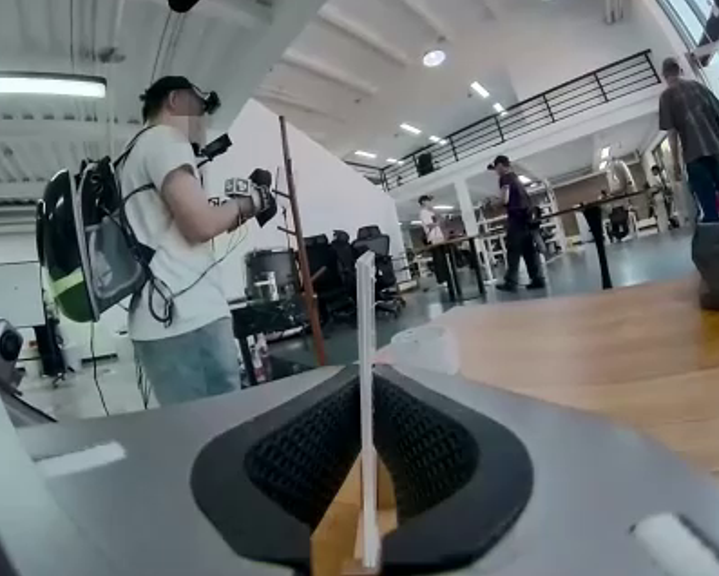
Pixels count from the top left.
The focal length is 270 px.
What's the spatial distance between pixel (328, 259) and pixel (453, 283)? [centimeters]
151 cm
Pixel (471, 66) vs pixel (468, 299): is the first one farther from the camera? Reply YES or NO.
YES
For this image, is the camera closer to pixel (194, 58) or not, when compared with pixel (158, 29)? Reply YES or NO.
NO
